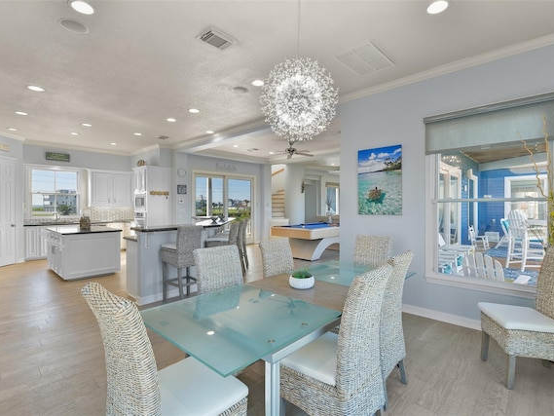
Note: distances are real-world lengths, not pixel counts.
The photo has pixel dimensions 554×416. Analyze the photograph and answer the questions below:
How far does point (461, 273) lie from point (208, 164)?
7.30 metres

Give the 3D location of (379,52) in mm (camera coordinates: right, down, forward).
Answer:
(1041, -1585, 2962)

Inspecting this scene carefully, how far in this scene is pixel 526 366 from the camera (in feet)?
7.87

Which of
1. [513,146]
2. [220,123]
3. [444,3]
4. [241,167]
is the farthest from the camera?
[241,167]

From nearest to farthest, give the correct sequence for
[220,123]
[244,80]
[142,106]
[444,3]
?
[444,3]
[244,80]
[142,106]
[220,123]

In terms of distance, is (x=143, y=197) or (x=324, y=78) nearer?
(x=324, y=78)

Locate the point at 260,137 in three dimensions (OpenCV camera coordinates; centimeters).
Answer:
(-38, -162, 683)

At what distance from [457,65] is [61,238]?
666cm

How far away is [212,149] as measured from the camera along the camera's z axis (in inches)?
338

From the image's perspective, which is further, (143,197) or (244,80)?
(143,197)

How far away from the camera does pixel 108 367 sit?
134 centimetres

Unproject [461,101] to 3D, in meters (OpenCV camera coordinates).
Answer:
(2.03, -1.17, 3.17)

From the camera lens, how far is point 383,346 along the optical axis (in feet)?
6.28

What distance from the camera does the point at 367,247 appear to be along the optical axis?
330cm

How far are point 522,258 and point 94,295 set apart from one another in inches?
151

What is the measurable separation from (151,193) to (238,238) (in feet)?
11.0

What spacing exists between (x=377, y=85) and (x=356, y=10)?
5.22 feet

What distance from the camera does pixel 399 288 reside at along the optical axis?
6.65 feet

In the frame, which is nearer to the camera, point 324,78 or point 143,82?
point 324,78

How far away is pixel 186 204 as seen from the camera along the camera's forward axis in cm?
830

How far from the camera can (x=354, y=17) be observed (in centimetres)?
241

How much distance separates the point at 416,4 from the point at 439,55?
3.23ft

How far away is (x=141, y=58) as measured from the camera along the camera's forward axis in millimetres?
3182
